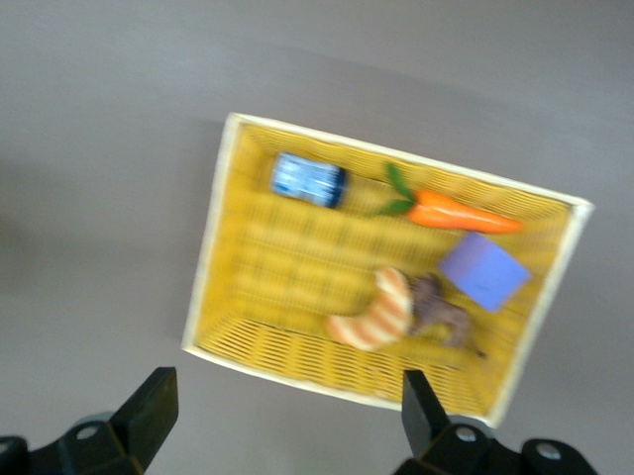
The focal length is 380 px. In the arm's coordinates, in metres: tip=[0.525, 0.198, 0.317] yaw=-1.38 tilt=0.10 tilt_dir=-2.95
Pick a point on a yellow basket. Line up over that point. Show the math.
Yellow basket: at (209, 257)
Spot straight below the gripper: (308, 232)
Gap right in the picture ≈ -0.103 m
Gap up in the picture ≈ -0.013 m
Picture right, in the arm's axes = (cos(yaw), sin(yaw)) = (cos(-1.38), sin(-1.38)) = (0.190, -0.982)
Picture up, in the arm's axes = (-sin(yaw), cos(yaw)) = (0.982, 0.190)
Move = gap right · picture right + gap up · picture up = -0.103 · (0.190, -0.982) + (-0.013) · (0.982, 0.190) = (-0.032, 0.099) m
Target = tip + move = (0.525, 0.198) + (-0.032, 0.099) = (0.493, 0.297) m
Length of the move = √((-0.032)² + 0.099²) = 0.104 m
Already lined up (within 0.02 m)? 0.104 ≥ 0.02, so no
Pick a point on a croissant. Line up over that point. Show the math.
Croissant: at (375, 312)
Spot straight below the gripper: (308, 232)
Gap right in the picture ≈ 0.082 m
Gap up in the picture ≈ -0.095 m
Picture right, in the arm's axes = (cos(yaw), sin(yaw)) = (cos(-1.38), sin(-1.38)) = (0.190, -0.982)
Picture up, in the arm's axes = (-sin(yaw), cos(yaw)) = (0.982, 0.190)
Move = gap right · picture right + gap up · picture up = 0.082 · (0.190, -0.982) + (-0.095) · (0.982, 0.190) = (-0.078, -0.099) m
Target = tip + move = (0.525, 0.198) + (-0.078, -0.099) = (0.447, 0.099) m
Length of the move = √((-0.078)² + (-0.099)²) = 0.126 m
Already lined up (within 0.02 m)? 0.126 ≥ 0.02, so no
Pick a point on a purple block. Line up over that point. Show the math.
Purple block: at (484, 272)
Spot straight below the gripper: (308, 232)
Gap right in the picture ≈ 0.198 m
Gap up in the picture ≈ -0.036 m
Picture right, in the arm's axes = (cos(yaw), sin(yaw)) = (cos(-1.38), sin(-1.38)) = (0.190, -0.982)
Picture up, in the arm's axes = (-sin(yaw), cos(yaw)) = (0.982, 0.190)
Move = gap right · picture right + gap up · picture up = 0.198 · (0.190, -0.982) + (-0.036) · (0.982, 0.190) = (0.002, -0.201) m
Target = tip + move = (0.525, 0.198) + (0.002, -0.201) = (0.527, -0.003) m
Length of the move = √(0.002² + (-0.201)²) = 0.201 m
Already lined up (within 0.02 m)? 0.201 ≥ 0.02, so no
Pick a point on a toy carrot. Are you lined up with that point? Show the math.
Toy carrot: at (451, 210)
Spot straight below the gripper: (308, 232)
Gap right in the picture ≈ 0.165 m
Gap up in the picture ≈ 0.030 m
Picture right, in the arm's axes = (cos(yaw), sin(yaw)) = (cos(-1.38), sin(-1.38)) = (0.190, -0.982)
Picture up, in the arm's axes = (-sin(yaw), cos(yaw)) = (0.982, 0.190)
Move = gap right · picture right + gap up · picture up = 0.165 · (0.190, -0.982) + 0.030 · (0.982, 0.190) = (0.061, -0.156) m
Target = tip + move = (0.525, 0.198) + (0.061, -0.156) = (0.586, 0.042) m
Length of the move = √(0.061² + (-0.156)²) = 0.168 m
Lined up (within 0.02 m)? 0.168 ≥ 0.02, so no
